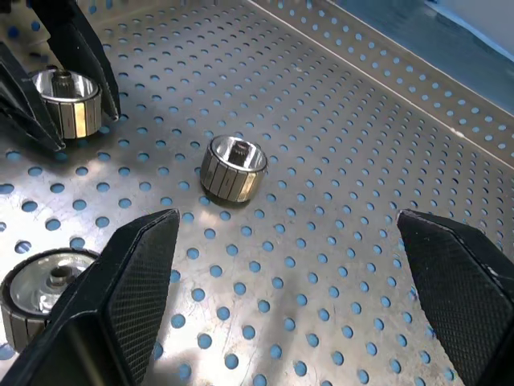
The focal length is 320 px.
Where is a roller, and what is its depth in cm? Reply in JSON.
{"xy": [233, 167], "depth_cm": 16.8}
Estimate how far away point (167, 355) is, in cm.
13.4
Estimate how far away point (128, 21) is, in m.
0.250
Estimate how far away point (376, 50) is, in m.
0.319
